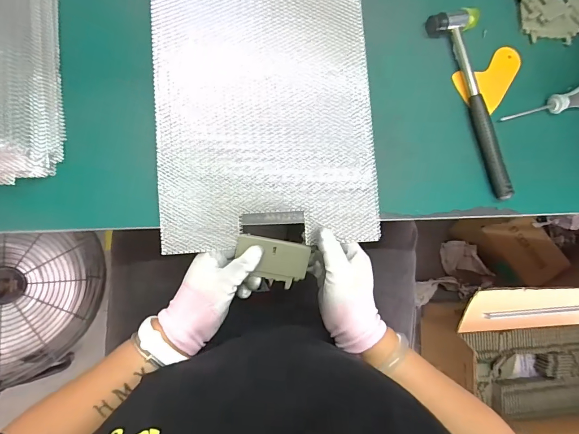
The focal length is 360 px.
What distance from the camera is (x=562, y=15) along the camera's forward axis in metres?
0.47

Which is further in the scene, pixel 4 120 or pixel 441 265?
pixel 441 265

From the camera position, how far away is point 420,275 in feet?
3.88

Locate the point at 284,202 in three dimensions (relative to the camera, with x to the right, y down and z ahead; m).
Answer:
(-0.006, -0.016, 0.417)

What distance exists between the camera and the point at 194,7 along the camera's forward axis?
414 mm

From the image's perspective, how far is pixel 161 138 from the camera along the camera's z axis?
388 millimetres

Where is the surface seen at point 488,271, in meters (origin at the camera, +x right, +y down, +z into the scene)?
(0.626, 0.170, 1.125)

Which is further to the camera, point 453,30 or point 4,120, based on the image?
point 453,30

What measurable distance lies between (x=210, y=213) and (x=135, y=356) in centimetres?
16.4

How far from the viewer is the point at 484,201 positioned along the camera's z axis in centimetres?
44.3

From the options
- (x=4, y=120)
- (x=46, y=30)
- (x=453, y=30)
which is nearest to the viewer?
(x=4, y=120)

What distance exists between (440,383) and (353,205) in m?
0.22

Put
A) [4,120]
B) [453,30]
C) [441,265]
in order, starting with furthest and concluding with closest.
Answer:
[441,265] > [453,30] > [4,120]

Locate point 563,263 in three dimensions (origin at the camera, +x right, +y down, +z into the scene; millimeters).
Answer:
(777, 133, 1015)

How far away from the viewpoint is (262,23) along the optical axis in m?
0.43

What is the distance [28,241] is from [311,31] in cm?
75.9

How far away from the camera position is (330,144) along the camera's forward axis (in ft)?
1.39

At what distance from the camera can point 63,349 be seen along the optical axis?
2.837 feet

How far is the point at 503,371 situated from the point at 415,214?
0.74m

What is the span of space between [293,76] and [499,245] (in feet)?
3.11

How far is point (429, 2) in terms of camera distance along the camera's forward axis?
459mm

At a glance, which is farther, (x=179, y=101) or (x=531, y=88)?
(x=531, y=88)

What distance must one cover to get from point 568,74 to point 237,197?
470mm
